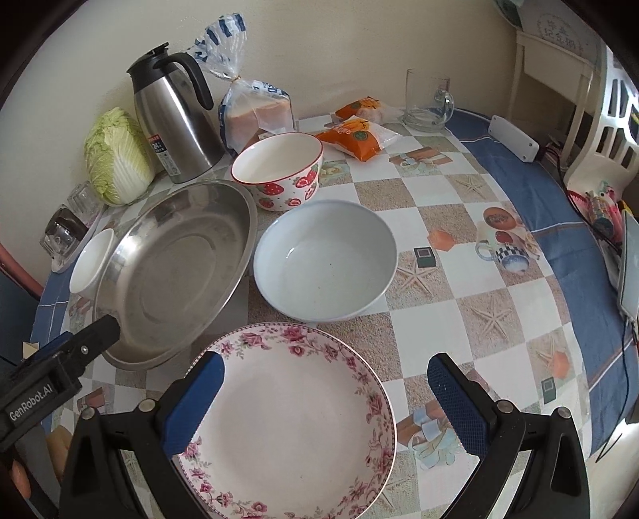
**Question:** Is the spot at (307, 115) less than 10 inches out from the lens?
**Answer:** no

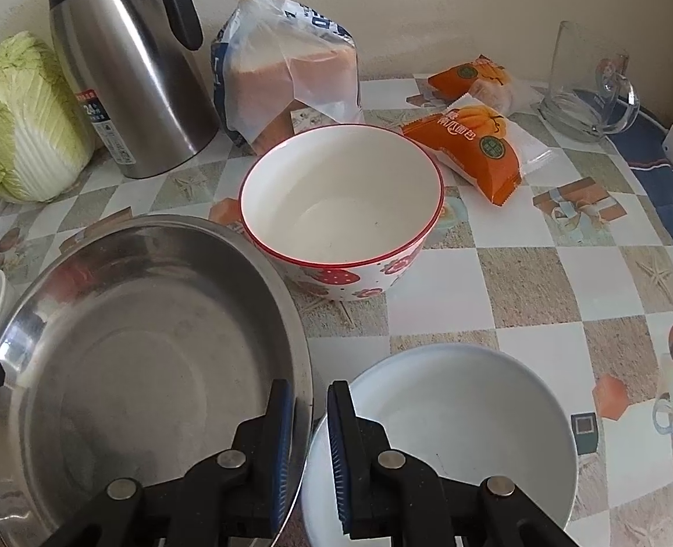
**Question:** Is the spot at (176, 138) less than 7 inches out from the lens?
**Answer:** no

